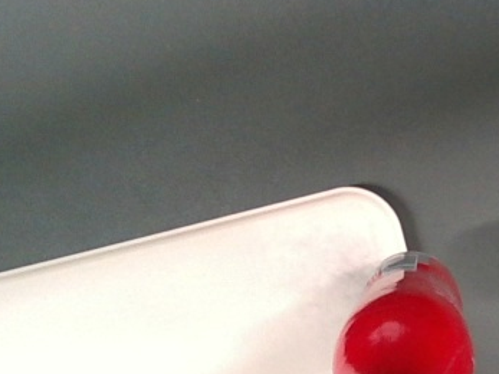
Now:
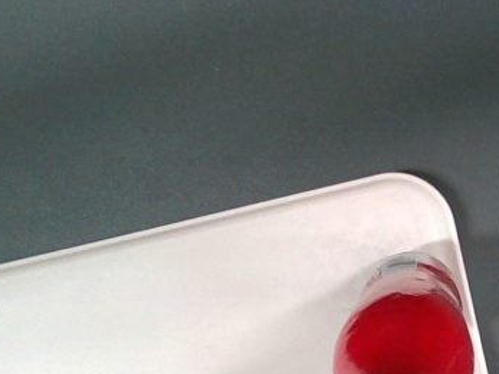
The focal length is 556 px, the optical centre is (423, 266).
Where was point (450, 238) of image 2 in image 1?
[401, 241]
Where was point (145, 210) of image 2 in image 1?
[140, 221]
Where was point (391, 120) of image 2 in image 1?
[347, 141]
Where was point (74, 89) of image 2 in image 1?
[78, 119]
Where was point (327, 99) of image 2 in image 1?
[291, 125]
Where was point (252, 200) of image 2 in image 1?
[230, 211]
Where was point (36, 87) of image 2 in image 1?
[47, 117]
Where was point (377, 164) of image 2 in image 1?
[336, 179]
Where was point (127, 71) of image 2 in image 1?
[122, 103]
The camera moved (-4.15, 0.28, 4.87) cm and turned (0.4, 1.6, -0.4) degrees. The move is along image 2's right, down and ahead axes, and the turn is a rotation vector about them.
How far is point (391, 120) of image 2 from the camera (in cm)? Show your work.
Match in image 1: (347, 141)
Lens distortion: small
With the camera's turn undone = (347, 141) rotated by (-0.4, -1.6, 0.4) degrees = (332, 144)
Shift in x = 332 - 391 = -59 px
Pixels from centre = 332 - 423 = -91 px
Depth = (focal length · move right - pixels from centre · move ahead) / shift = (556 · (-4.15) - (-91) · 4.87) / (-59) = (-2307.4 - (-443.17)) / (-59) = -1864.23 / (-59) = 31.6 cm
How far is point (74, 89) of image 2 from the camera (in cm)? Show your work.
Match in image 1: (78, 119)
Lens distortion: too large to triangulate
Depth by eye ≈ 30.4 cm
